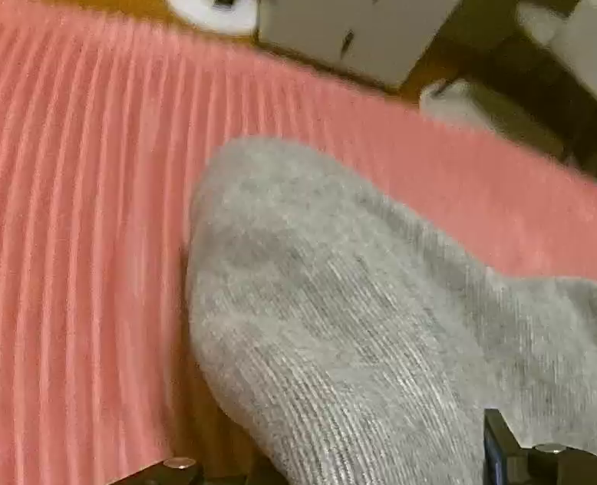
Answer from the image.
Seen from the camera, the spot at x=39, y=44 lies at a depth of 38.7 centimetres.
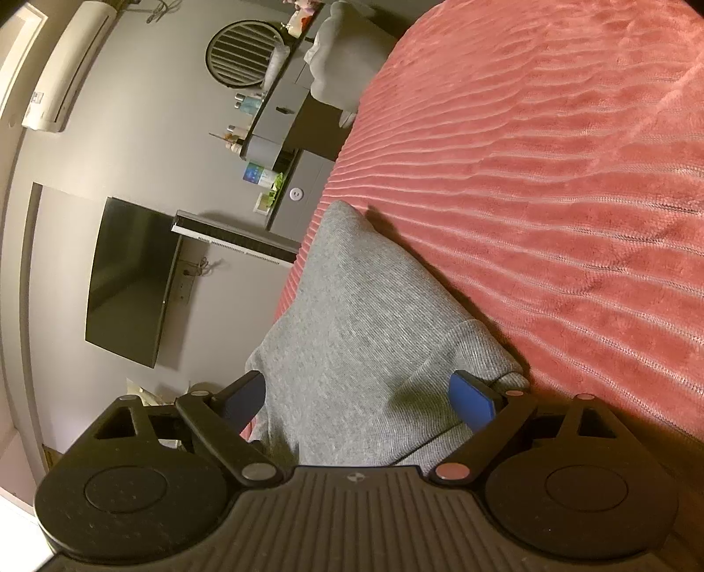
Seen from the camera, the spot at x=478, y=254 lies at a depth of 18.4 centimetres.
